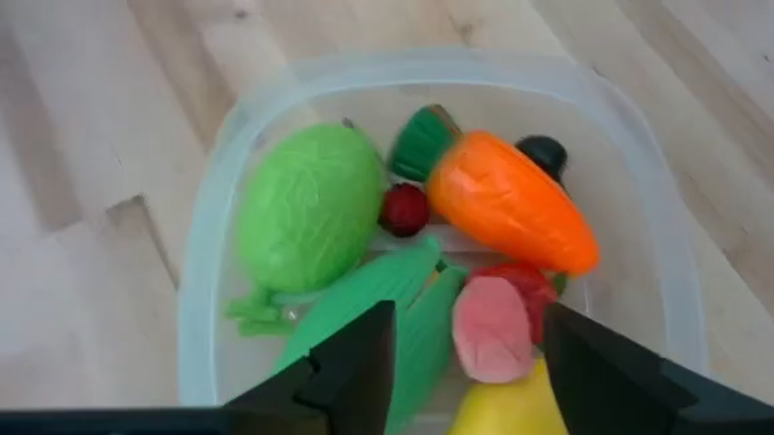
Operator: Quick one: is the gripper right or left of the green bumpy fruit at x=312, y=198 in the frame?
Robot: right
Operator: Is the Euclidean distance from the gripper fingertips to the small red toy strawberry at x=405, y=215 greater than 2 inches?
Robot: yes
